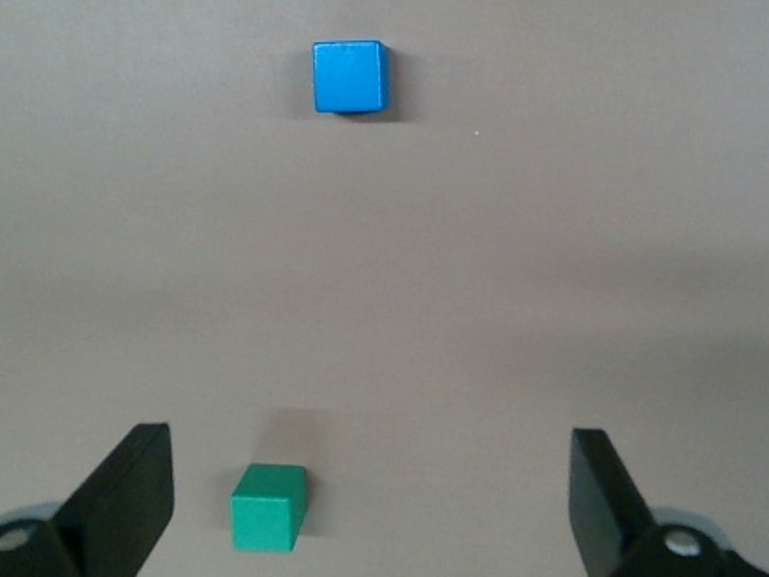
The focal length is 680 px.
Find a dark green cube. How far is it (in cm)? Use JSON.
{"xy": [270, 505], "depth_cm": 53.5}
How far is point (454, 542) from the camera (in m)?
0.588
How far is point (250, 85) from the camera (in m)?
0.539
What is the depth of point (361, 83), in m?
0.487
